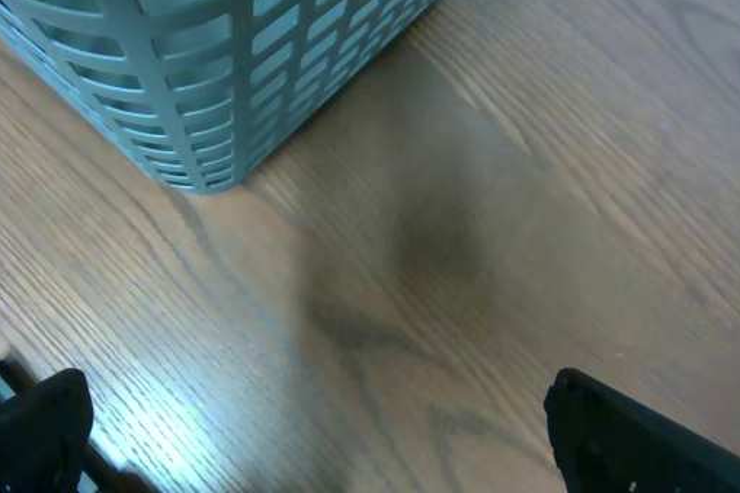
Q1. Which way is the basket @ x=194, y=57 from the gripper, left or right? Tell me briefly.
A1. Left.

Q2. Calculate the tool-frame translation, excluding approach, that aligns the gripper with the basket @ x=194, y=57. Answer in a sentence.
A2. The gripper should go 0.041 m to the left and 0.055 m up.

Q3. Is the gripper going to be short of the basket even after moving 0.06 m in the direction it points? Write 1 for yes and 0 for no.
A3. 1

